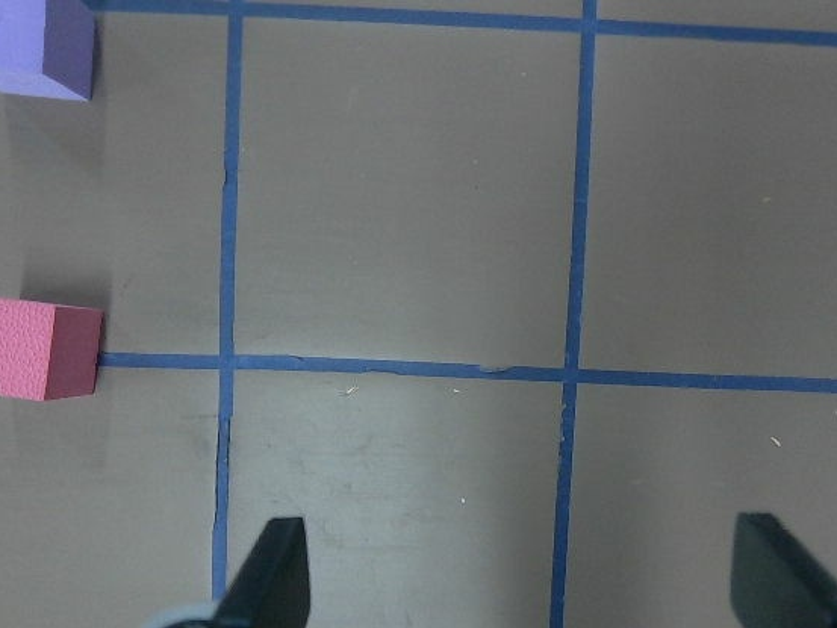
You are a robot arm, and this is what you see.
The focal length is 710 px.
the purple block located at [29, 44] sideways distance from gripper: left: 28.1 cm
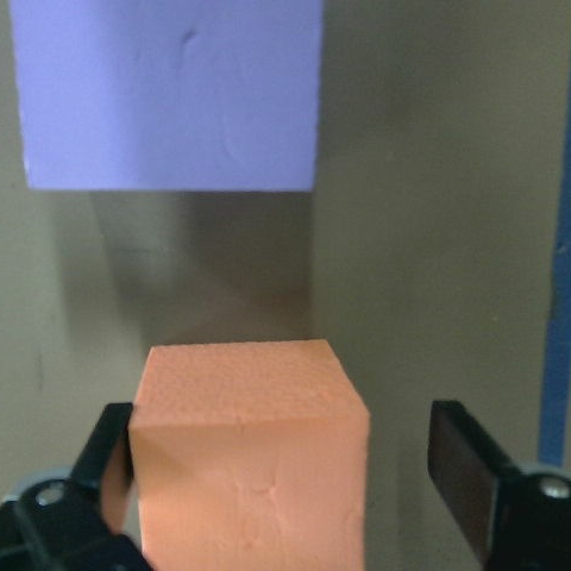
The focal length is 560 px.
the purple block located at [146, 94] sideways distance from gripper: left: 3.1 cm
